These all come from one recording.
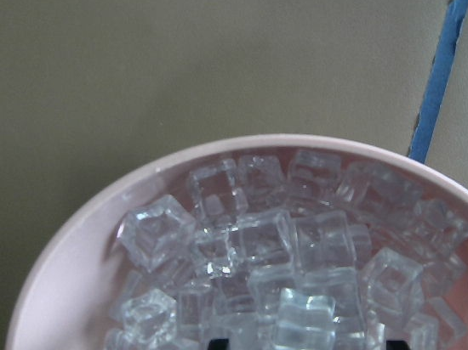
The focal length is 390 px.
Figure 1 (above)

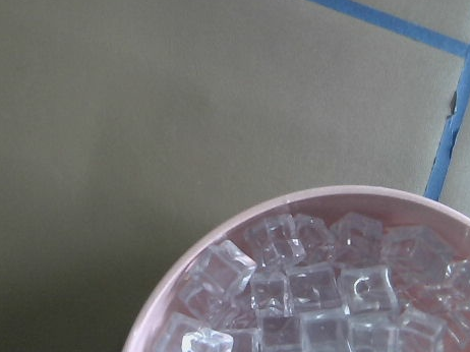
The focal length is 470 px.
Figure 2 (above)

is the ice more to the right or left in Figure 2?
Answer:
Right.
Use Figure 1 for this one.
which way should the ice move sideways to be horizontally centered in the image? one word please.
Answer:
Right.
